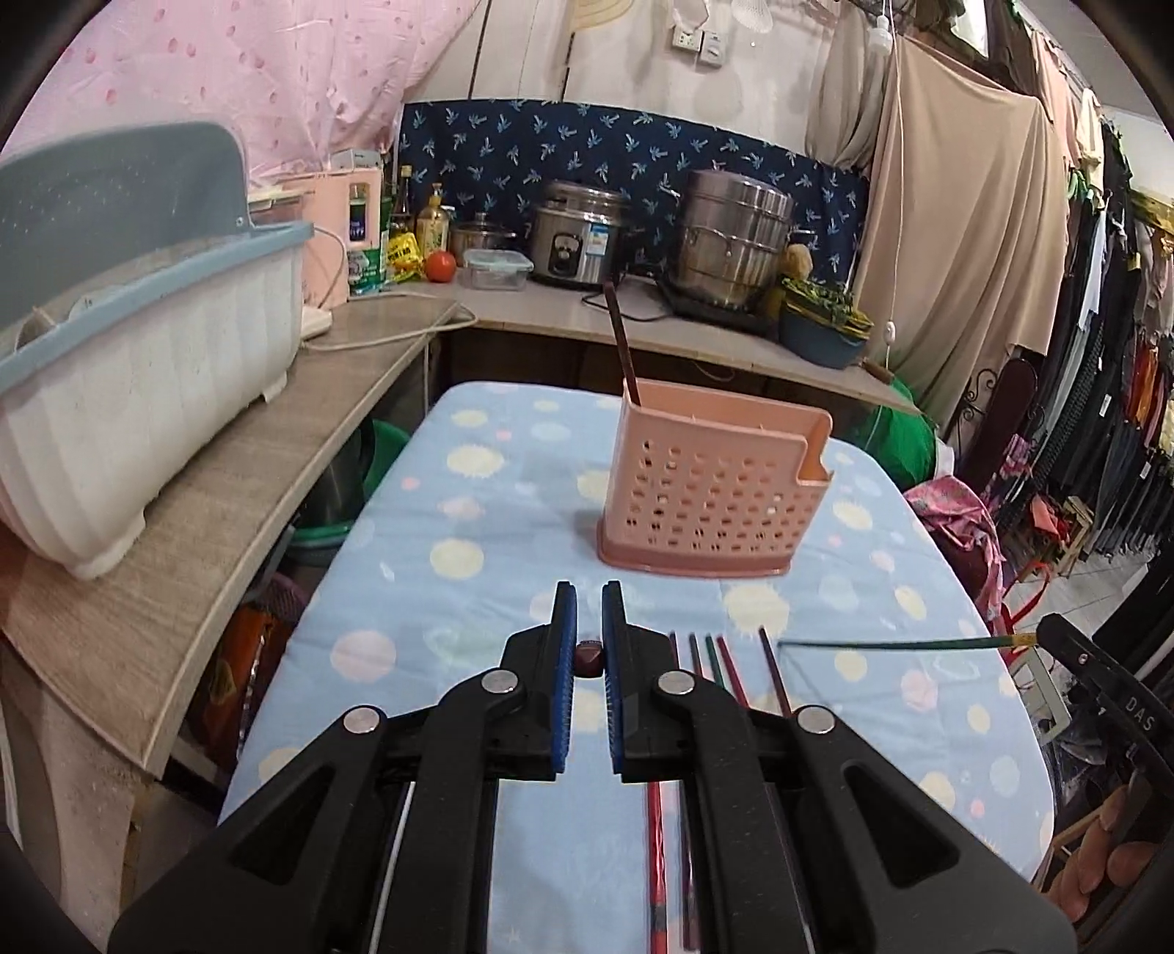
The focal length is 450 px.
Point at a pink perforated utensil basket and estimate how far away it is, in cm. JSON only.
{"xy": [719, 481], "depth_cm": 32.9}
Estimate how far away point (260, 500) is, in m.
0.278
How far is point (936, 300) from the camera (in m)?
1.080
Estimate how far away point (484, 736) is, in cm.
6.1
